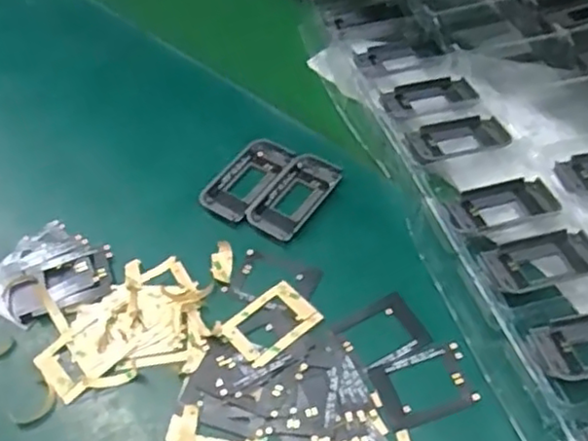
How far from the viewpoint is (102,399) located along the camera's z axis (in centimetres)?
39.4

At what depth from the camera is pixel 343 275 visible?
0.434 meters

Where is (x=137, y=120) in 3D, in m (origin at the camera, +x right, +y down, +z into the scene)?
(-0.137, -0.088, 0.584)

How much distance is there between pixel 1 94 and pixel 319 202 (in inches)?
12.97

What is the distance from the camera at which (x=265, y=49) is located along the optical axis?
2.135 feet

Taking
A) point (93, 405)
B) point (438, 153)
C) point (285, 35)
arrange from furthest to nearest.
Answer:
point (285, 35), point (438, 153), point (93, 405)

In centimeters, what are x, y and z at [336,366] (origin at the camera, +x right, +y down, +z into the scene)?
(2.5, 8.5, 39.3)

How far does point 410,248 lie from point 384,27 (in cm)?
23.3

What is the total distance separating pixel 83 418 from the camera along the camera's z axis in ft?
1.277

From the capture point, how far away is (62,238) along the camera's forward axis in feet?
1.522

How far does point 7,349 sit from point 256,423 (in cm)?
16.6

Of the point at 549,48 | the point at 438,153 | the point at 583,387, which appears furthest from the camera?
the point at 549,48

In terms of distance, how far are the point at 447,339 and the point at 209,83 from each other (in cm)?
31.6

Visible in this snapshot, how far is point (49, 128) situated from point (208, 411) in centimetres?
32.6

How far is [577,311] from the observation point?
39.0 centimetres

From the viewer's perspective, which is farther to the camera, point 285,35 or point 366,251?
point 285,35

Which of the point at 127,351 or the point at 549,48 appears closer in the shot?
the point at 127,351

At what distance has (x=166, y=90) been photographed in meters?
0.597

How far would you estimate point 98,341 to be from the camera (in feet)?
1.363

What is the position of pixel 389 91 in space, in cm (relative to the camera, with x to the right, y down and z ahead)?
(7.7, -10.4, 53.3)

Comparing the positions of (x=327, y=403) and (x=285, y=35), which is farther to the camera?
(x=285, y=35)

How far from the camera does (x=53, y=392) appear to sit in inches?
15.71

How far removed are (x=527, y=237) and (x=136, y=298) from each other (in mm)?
253
